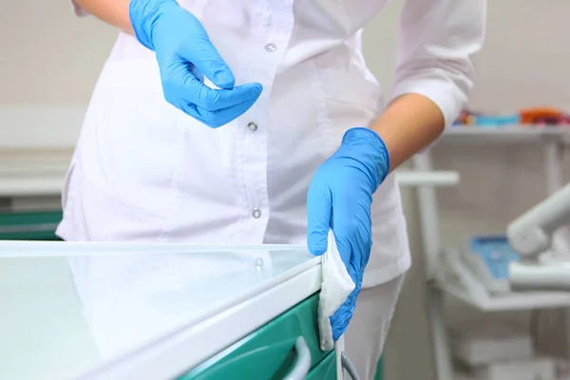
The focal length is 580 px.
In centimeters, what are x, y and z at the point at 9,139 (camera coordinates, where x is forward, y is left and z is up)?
(172, 81, 15)

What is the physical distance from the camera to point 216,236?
68 cm

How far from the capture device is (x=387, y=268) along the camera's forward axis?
757 mm

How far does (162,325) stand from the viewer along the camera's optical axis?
0.27m

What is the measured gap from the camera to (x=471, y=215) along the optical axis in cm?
202

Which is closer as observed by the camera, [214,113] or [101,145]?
[214,113]

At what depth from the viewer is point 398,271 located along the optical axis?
78 centimetres

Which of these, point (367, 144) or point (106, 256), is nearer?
point (106, 256)

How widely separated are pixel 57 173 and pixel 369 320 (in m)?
1.23

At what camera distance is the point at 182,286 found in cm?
37

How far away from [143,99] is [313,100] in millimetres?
210

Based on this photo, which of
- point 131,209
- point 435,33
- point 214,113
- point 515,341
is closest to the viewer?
point 214,113

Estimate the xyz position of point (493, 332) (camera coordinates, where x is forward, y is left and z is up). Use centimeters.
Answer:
(175, -62, -42)

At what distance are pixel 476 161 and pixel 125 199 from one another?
156cm

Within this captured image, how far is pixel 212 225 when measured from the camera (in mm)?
682

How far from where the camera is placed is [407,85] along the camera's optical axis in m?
0.84

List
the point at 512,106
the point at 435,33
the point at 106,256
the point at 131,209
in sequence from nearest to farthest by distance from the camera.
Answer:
the point at 106,256 → the point at 131,209 → the point at 435,33 → the point at 512,106

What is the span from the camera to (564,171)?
2.04m

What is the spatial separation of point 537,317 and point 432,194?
62 cm

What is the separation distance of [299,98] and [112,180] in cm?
25

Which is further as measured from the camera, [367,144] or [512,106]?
[512,106]

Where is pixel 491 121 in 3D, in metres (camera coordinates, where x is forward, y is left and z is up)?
(1.75, -0.62, 0.21)

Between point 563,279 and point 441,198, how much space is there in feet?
4.37
